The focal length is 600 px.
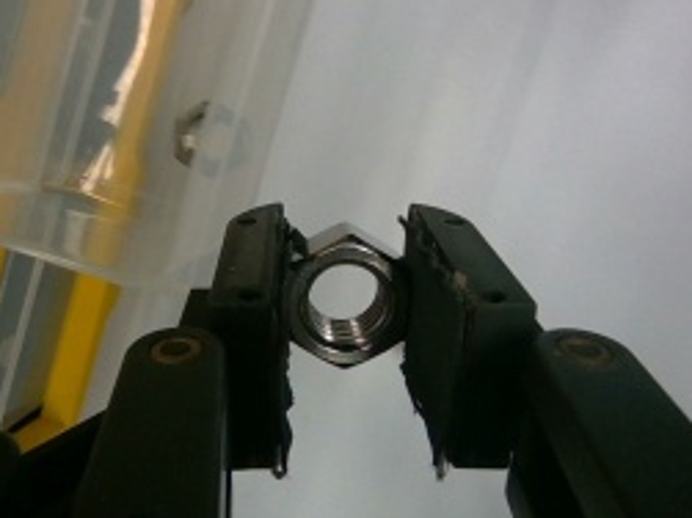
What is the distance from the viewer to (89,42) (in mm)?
213

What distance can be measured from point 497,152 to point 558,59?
0.054 m

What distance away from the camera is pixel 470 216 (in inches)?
12.17

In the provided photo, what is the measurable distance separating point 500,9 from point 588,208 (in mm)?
108

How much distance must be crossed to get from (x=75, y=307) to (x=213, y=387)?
0.256 m

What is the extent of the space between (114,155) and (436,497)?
240mm

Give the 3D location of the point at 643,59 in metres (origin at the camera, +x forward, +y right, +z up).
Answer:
(0.302, 0.144, 0.098)

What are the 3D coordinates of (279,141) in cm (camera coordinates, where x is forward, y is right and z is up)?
(30.6, -3.5, 6.1)

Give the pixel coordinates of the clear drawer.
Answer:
(20, 84)

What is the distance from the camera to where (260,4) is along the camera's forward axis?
0.981 ft

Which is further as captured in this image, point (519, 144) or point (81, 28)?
point (519, 144)

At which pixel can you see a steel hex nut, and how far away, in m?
(340, 296), 0.312 m

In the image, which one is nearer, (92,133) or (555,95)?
(92,133)

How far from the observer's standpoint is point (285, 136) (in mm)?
305

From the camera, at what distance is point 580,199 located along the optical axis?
30.8cm

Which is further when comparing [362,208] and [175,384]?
[362,208]

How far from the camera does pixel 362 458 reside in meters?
0.321

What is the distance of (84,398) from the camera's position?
309 mm

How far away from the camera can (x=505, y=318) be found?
0.075 meters
